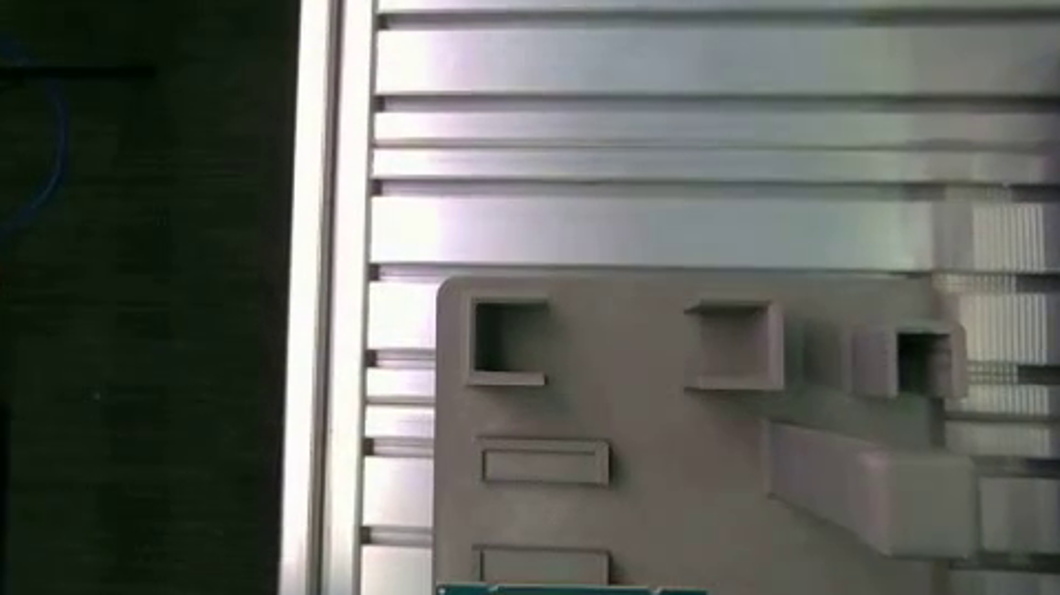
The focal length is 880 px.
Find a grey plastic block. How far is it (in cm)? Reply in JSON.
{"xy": [906, 500], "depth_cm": 23.7}
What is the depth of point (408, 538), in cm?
39.5
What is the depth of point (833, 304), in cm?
37.9
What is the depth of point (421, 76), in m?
0.411
